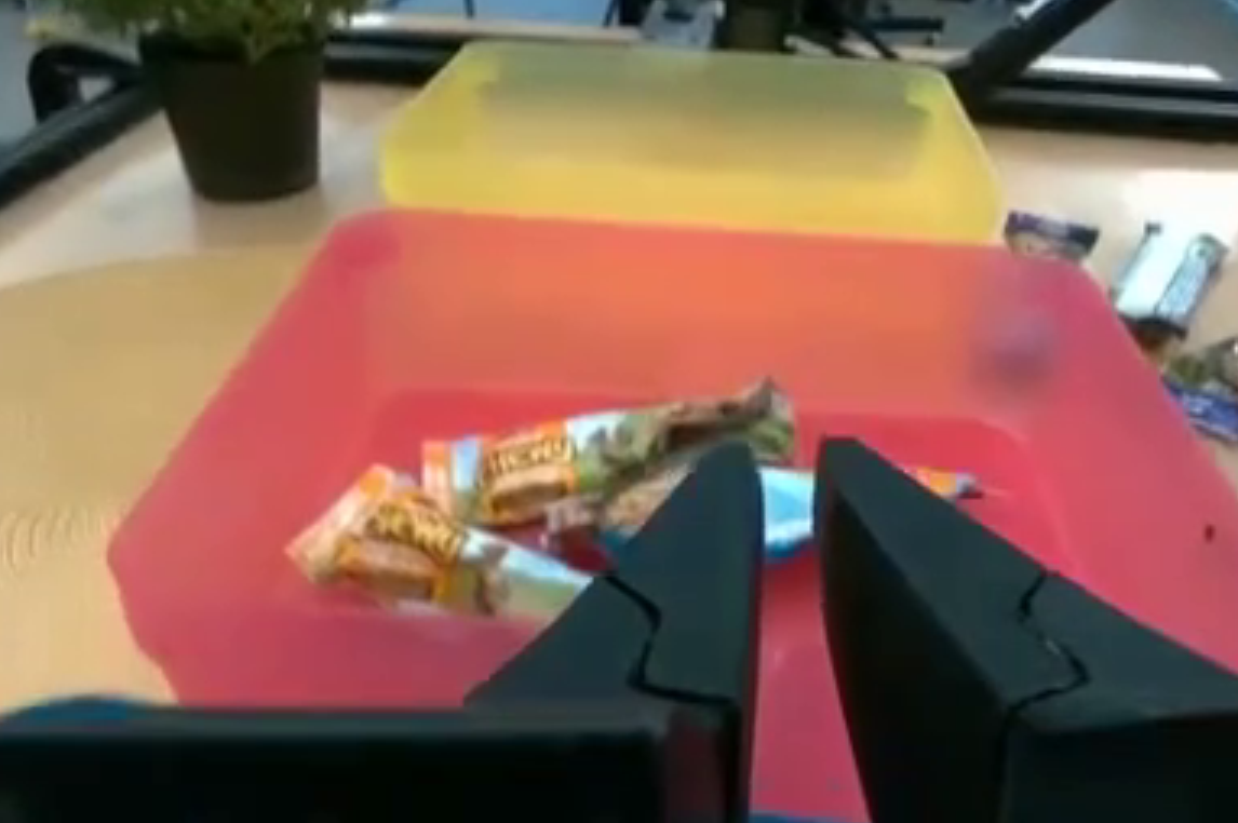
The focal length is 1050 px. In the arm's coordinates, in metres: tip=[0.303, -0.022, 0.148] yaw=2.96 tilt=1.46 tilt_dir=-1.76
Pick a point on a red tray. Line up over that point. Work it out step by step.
Red tray: at (251, 503)
Spot straight below the gripper: below the image
Gap right in the image: about -0.117 m
Gap up in the image: about 0.131 m
Image right, in the arm's axes = (cos(yaw), sin(yaw)) = (cos(2.96), sin(2.96)) = (-0.984, 0.181)
Image up, in the arm's axes = (-sin(yaw), cos(yaw)) = (-0.181, -0.984)
Move = gap right * image right + gap up * image up = -0.117 * (-0.984, 0.181) + 0.131 * (-0.181, -0.984) = (0.091, -0.150) m
Goal = tip + move = (0.303, -0.022) + (0.091, -0.150) = (0.394, -0.172) m
Distance to move = sqrt(0.091^2 + (-0.150)^2) = 0.175 m
Already lined up (within 0.02 m)? 0.175 >= 0.02, so no
